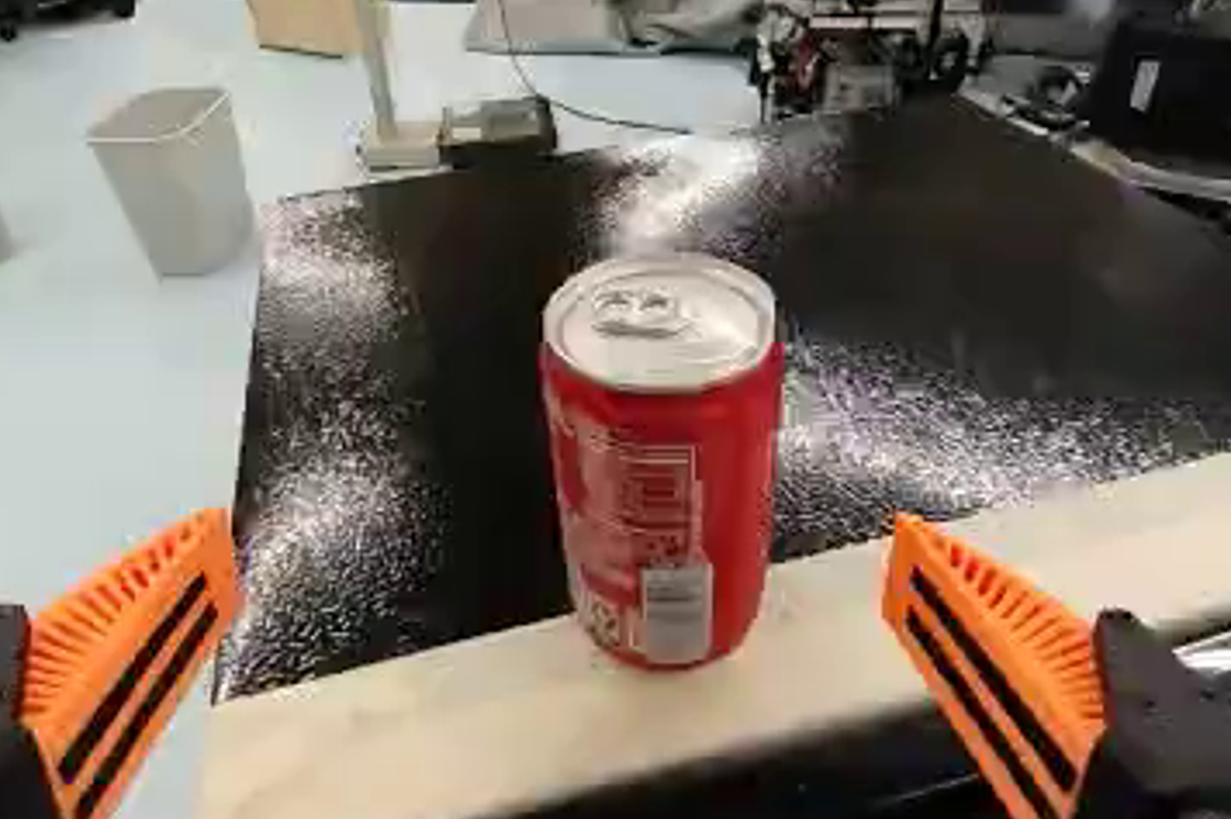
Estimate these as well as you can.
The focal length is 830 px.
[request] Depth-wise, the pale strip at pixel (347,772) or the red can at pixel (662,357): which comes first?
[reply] The red can
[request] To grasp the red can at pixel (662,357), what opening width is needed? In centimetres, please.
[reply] 5.1 cm
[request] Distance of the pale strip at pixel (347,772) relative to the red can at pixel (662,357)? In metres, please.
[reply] 0.141 m
